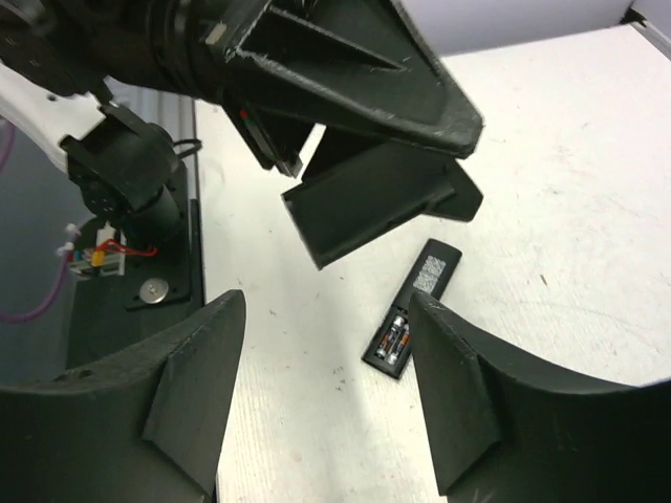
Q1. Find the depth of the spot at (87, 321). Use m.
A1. around 0.417m

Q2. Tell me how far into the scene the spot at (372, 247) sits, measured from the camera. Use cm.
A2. around 45.2cm

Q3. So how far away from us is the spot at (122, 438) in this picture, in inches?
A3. around 2.5in

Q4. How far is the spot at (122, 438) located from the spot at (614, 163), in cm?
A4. around 59.6cm

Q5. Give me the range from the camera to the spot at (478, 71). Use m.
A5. around 0.612m

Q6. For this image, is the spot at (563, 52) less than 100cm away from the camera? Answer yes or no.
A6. yes

